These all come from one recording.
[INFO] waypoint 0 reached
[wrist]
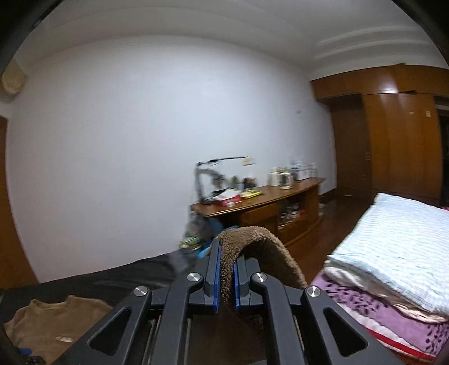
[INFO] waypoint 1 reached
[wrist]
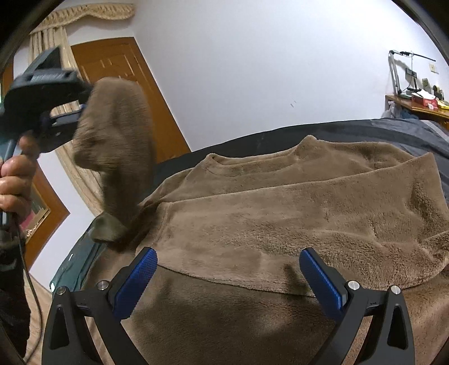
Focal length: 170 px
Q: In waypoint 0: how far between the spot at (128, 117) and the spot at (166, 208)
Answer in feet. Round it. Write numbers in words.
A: three feet
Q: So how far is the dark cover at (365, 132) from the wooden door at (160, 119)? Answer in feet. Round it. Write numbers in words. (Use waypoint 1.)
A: six feet
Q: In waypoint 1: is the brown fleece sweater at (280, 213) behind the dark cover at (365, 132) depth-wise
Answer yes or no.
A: no
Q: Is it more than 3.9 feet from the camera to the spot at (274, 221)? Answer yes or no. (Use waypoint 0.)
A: yes
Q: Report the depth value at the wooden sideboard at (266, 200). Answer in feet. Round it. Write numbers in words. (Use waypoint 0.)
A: six feet
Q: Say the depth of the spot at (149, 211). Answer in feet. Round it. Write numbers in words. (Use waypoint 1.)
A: one foot
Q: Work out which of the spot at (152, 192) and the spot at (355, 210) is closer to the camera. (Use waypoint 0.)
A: the spot at (152, 192)
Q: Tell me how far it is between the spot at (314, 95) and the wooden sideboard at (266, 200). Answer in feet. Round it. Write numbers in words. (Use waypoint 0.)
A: ten feet
